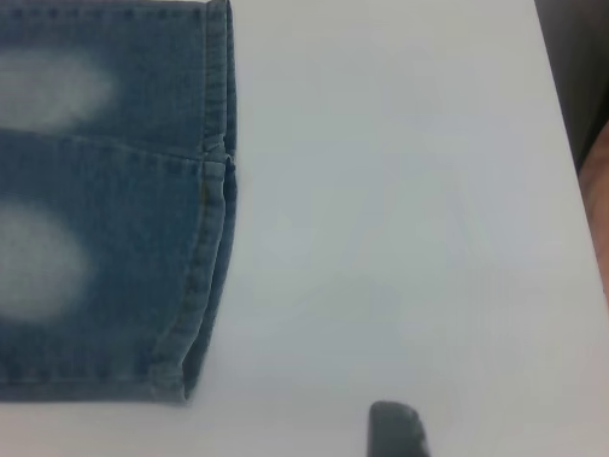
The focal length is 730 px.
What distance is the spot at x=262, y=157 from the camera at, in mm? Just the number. 532
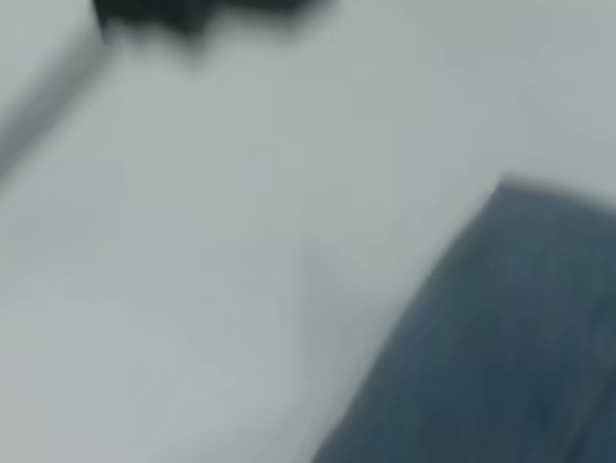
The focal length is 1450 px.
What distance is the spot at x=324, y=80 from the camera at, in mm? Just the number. 820
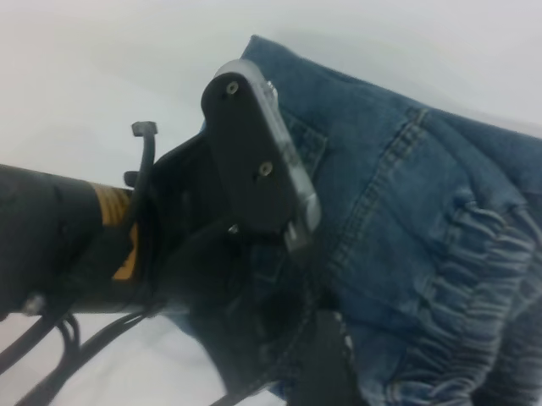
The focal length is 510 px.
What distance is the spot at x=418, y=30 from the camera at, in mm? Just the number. 364
